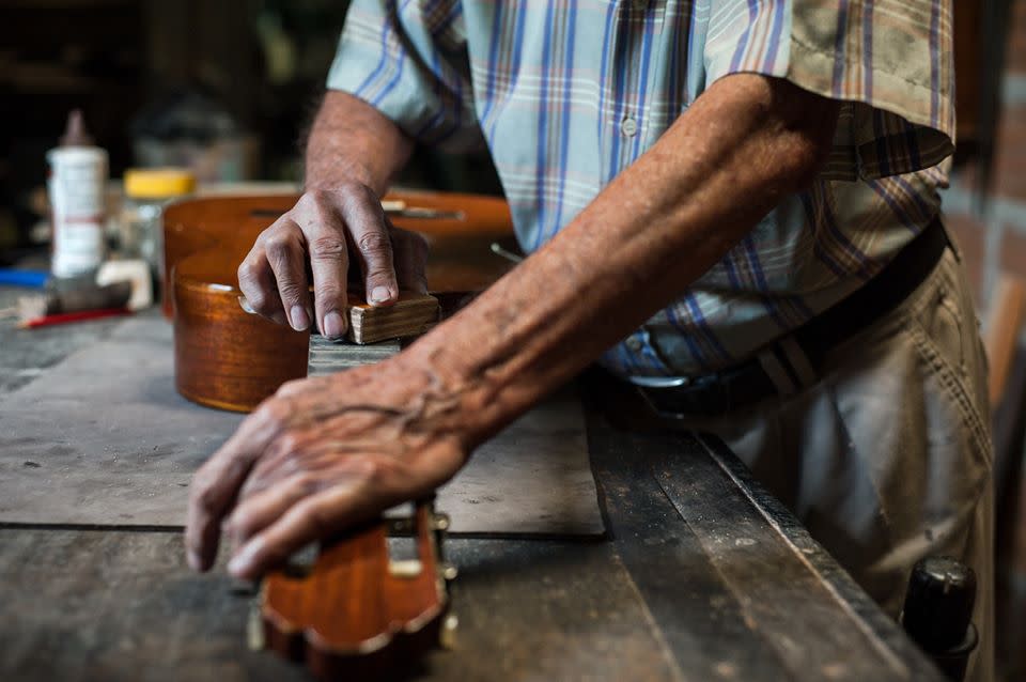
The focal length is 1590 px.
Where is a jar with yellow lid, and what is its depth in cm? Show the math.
Pixel: (150, 211)
Endpoints: (137, 257), (162, 168)
Span in the image = √((162 - 137)² + (257 - 168)²) = 92 px
Actual span ≈ 10.6 cm
Depth = focal length · actual span / span in the image = 1590 · 10.6 / 92 = 183.2 cm
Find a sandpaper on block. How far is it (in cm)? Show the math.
Pixel: (391, 318)
Endpoints: (350, 325), (439, 310)
Span in the image = √((439 - 350)² + (325 - 310)²) = 90 px
Actual span ≈ 6.3 cm
Depth = focal length · actual span / span in the image = 1590 · 6.3 / 90 = 111.3 cm
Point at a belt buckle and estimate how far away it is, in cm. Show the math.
Pixel: (684, 390)
Endpoints: (644, 401), (725, 387)
Span in the image = √((725 - 644)² + (401 - 387)²) = 82 px
Actual span ≈ 6.5 cm
Depth = focal length · actual span / span in the image = 1590 · 6.5 / 82 = 126.0 cm
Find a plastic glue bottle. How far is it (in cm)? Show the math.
Pixel: (78, 201)
Endpoints: (76, 109), (78, 276)
Span in the image = √((78 - 76)² + (276 - 109)²) = 167 px
Actual span ≈ 17.0 cm
Depth = focal length · actual span / span in the image = 1590 · 17.0 / 167 = 161.9 cm
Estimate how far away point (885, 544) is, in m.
1.25
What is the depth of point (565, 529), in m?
1.00
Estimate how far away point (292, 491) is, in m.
0.88
